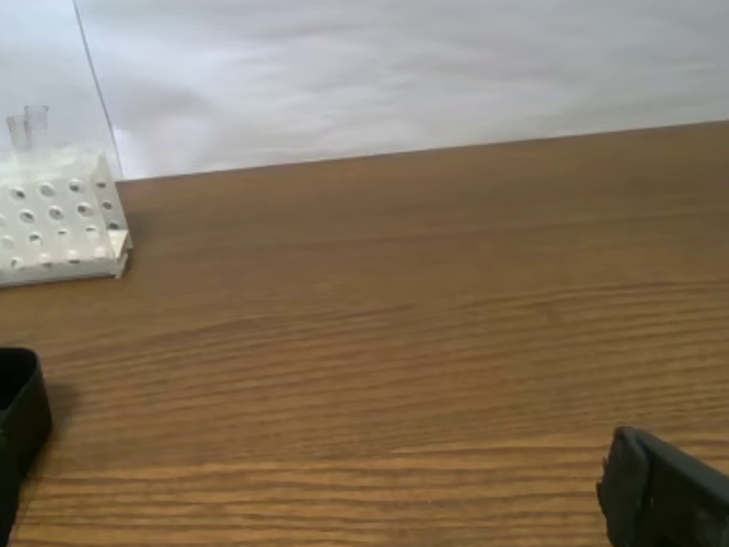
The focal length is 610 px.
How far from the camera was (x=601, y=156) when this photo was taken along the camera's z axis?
0.589 metres

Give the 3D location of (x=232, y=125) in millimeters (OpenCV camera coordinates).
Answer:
(-132, -148, 598)

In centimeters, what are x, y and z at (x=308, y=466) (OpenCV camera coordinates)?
(-2.8, 9.7, 30.4)

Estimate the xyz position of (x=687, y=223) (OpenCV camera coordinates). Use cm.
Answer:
(24.0, -3.8, 47.9)

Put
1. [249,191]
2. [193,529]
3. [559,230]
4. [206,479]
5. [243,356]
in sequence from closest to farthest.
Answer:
[193,529]
[206,479]
[243,356]
[559,230]
[249,191]

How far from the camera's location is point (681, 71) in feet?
1.993

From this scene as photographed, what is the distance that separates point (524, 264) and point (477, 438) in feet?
0.551

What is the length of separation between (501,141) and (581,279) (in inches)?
9.72

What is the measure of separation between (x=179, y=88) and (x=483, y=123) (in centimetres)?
30.1

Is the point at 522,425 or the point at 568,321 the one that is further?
the point at 568,321

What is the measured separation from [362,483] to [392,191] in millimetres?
315

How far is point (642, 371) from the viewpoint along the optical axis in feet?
1.149

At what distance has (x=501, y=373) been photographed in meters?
0.354

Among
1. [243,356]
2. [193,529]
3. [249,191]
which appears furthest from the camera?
[249,191]

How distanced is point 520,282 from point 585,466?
6.13 inches

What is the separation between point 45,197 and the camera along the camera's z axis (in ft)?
1.389

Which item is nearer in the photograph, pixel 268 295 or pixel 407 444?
pixel 407 444

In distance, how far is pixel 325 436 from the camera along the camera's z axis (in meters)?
0.320

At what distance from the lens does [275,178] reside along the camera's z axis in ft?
1.953

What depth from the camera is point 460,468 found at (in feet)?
0.985

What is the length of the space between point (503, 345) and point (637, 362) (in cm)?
7.2

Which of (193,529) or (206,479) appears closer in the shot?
(193,529)

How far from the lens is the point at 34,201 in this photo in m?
0.424
